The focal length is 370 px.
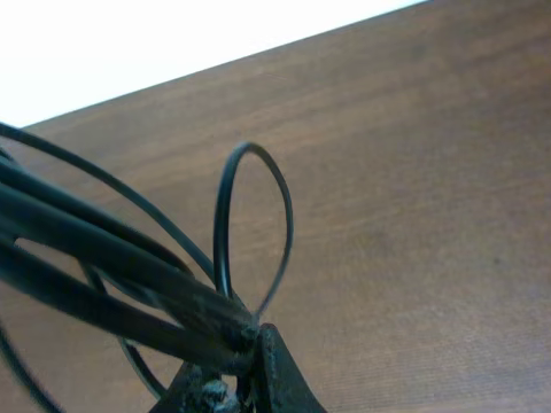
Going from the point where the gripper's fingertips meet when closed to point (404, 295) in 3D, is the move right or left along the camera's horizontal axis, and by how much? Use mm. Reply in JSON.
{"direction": "right", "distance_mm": 112}

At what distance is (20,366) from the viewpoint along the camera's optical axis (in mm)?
336

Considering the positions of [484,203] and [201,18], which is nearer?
[484,203]

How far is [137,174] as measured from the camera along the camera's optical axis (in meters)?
0.405

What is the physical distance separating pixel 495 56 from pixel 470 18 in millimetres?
59

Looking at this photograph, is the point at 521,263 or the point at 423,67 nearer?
the point at 521,263

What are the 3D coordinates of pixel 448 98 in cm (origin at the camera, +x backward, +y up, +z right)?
(-38.2, 10.8, 17.1)

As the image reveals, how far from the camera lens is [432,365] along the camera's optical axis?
0.947 ft

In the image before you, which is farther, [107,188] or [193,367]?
[107,188]

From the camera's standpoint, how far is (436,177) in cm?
35.0

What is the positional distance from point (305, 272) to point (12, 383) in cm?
29.6

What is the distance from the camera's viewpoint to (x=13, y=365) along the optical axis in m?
0.338

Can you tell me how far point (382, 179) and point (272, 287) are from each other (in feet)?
0.472

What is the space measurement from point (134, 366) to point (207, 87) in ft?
1.021

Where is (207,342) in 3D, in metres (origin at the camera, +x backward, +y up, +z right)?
(-0.071, -0.026, -0.013)

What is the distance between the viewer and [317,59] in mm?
431

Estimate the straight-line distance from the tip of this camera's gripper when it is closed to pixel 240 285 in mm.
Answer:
246

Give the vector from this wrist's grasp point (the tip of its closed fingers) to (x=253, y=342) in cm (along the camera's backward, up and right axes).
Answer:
(1.3, 0.5, 0.3)

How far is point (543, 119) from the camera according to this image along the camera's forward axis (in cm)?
35.7

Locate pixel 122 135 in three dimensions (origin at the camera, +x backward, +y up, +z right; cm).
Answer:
(-43.2, 8.4, -18.4)

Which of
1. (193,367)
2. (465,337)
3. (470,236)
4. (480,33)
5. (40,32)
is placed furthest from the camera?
(480,33)

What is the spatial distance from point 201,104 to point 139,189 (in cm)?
12.3

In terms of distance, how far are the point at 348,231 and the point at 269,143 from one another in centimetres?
12.5

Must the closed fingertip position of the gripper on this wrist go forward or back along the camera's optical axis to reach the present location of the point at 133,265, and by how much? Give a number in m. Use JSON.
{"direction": "back", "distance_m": 0.034}

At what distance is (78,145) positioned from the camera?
438mm

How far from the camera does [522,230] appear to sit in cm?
31.9

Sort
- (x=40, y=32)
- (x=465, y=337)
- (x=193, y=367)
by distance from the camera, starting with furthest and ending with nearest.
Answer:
1. (x=40, y=32)
2. (x=465, y=337)
3. (x=193, y=367)
